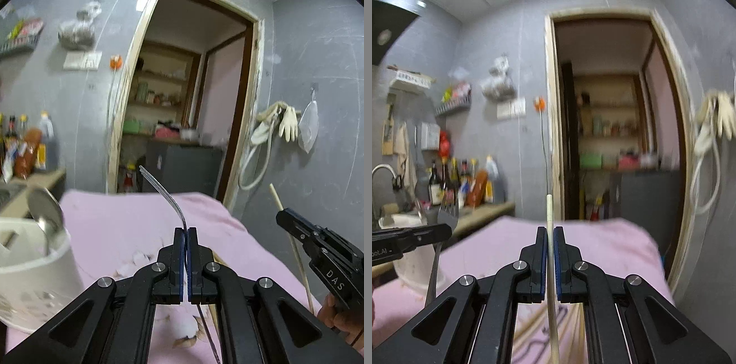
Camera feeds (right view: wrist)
Judging from the image, how far is the point at (465, 218) from the point at (461, 242) in metres? -> 0.229 metres.
Check which of the point at (653, 236) and the point at (461, 242) is farther from the camera. -> The point at (653, 236).
camera to the point at (507, 50) distance pls
(Unit: metres) -> 0.811 metres.
How far back from the lens is the point at (671, 129) in metres? -> 1.150 metres.
Distance, the point at (685, 268) to the point at (612, 174) in metres? -> 0.941 metres.
